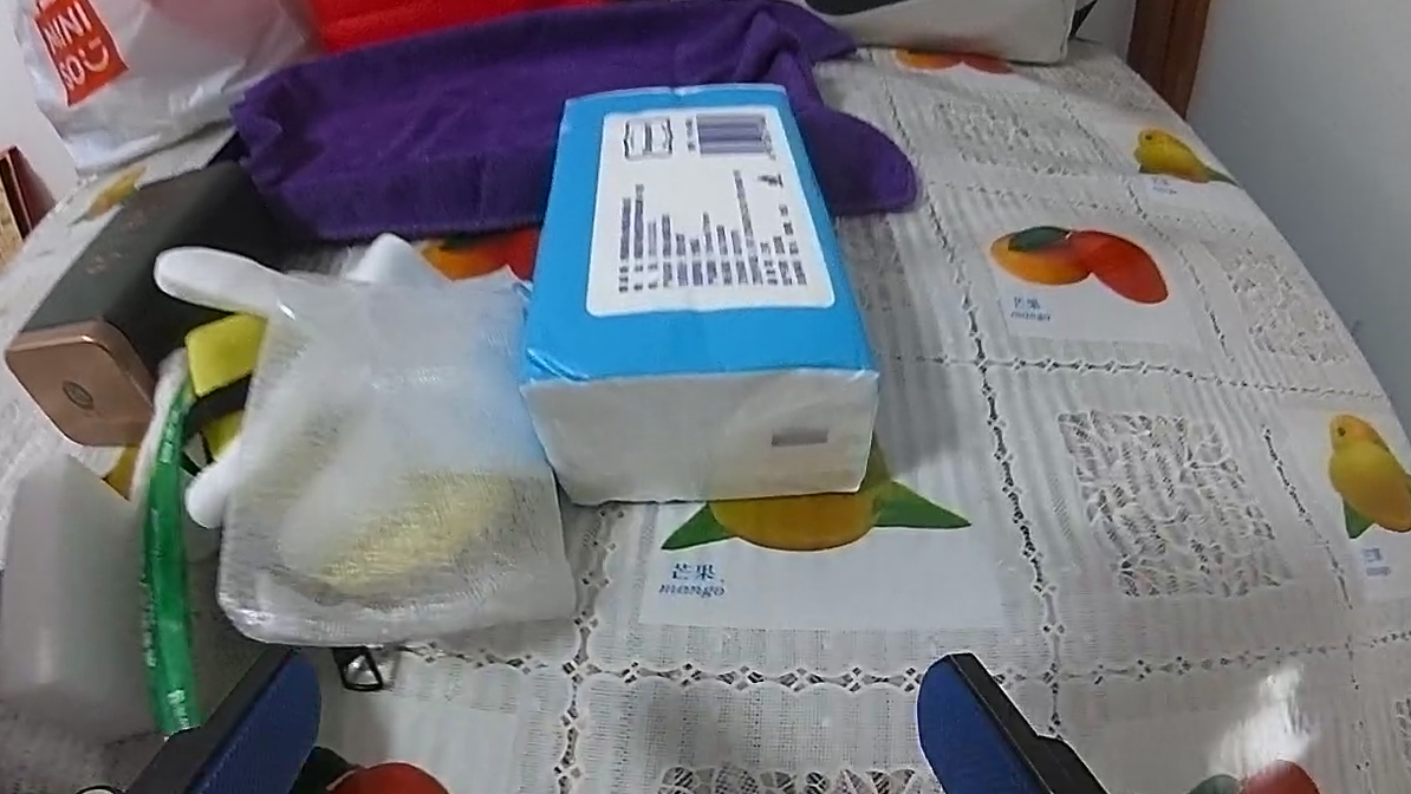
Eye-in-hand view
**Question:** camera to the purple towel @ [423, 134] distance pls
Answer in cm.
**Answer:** ~38.6 centimeters

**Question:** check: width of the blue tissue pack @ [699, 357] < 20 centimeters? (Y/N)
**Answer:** Y

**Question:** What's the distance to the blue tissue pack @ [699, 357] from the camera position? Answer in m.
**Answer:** ~0.173 meters

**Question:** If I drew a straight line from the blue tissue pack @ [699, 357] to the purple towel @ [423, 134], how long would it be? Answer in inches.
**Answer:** ~11.8 inches

